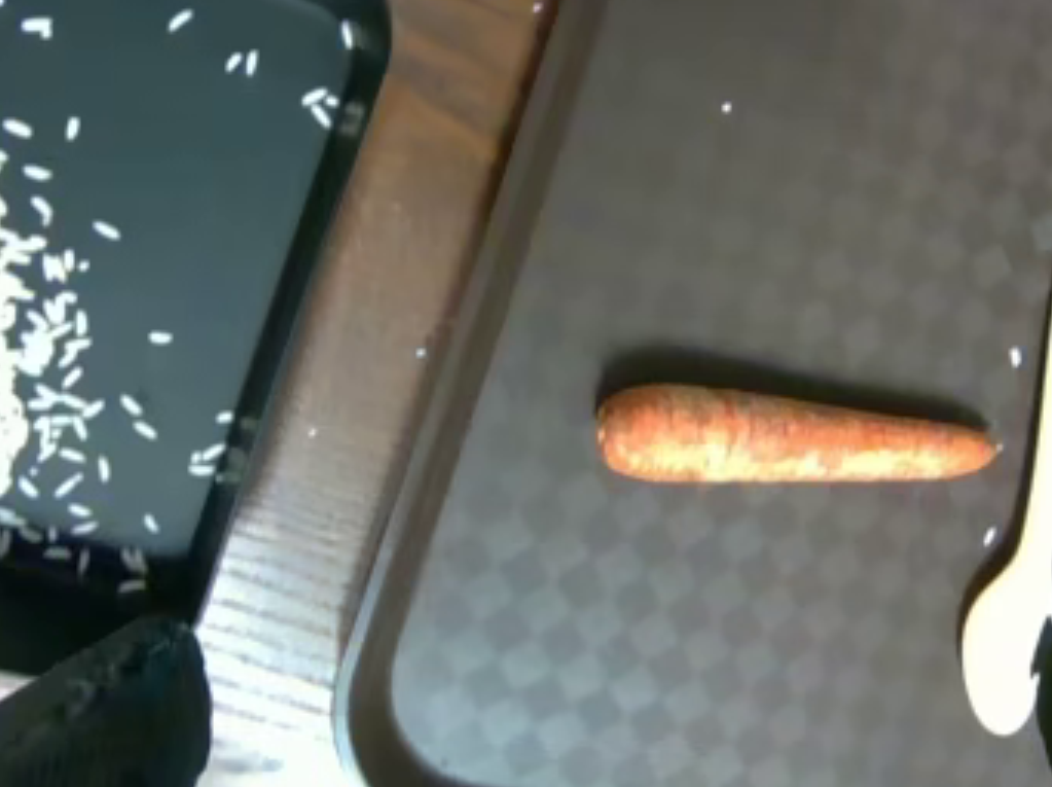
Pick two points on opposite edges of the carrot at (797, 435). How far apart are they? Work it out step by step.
Physical size ≈ 2.3 cm
Endpoints: (797, 402), (797, 479)
Size in pixels = 479 - 402 = 77 px
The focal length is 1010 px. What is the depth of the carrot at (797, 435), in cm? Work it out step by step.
Depth = focal length * physical size / size in pixels = 1010 * 2.3 / 77 = 30.2 cm
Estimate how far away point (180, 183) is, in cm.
26.6
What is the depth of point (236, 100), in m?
0.268
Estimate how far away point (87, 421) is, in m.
0.264
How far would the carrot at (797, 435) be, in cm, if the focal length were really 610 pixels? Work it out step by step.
Depth = focal length * physical size / size in pixels = 610 * 2.3 / 77 = 18.2 cm
